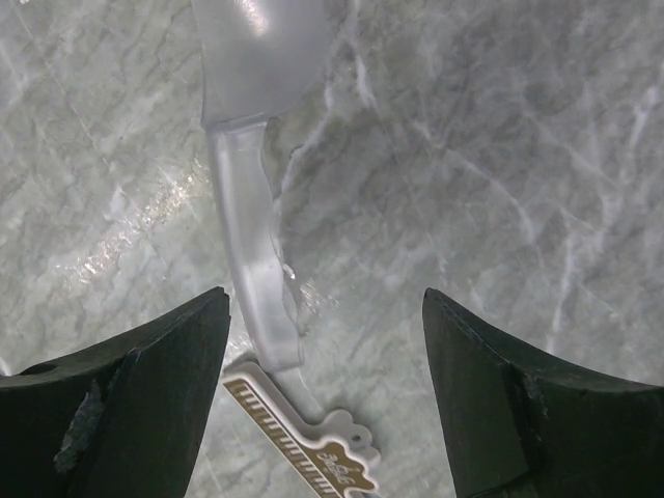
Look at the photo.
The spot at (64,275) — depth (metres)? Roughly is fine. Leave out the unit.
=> 0.19
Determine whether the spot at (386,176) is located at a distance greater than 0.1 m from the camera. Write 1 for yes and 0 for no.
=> 1
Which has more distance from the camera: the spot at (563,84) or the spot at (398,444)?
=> spot at (398,444)
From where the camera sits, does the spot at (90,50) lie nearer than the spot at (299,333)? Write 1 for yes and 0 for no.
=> 1
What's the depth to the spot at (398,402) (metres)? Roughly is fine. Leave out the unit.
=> 0.23
